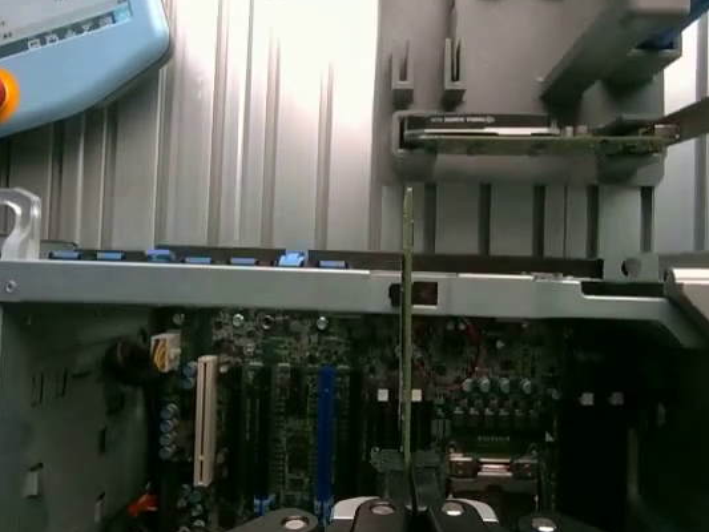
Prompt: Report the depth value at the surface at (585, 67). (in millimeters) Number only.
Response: 313

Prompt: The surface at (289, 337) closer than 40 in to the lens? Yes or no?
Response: yes

